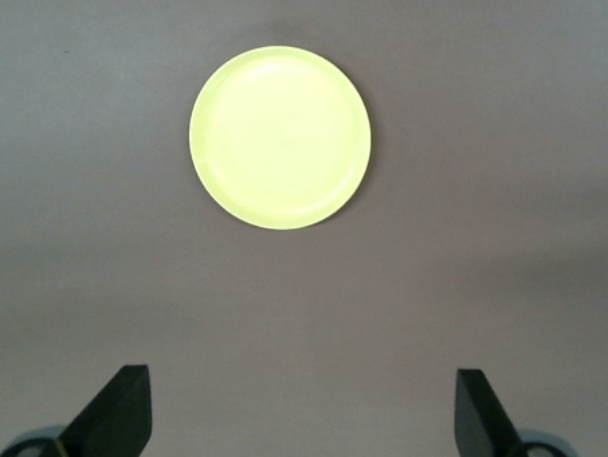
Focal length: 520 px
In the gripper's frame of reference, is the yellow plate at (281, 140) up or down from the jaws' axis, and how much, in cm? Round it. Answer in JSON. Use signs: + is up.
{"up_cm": 7}

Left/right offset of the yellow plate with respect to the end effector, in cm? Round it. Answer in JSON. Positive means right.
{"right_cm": -5}

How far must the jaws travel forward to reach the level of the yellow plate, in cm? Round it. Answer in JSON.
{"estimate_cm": 39}

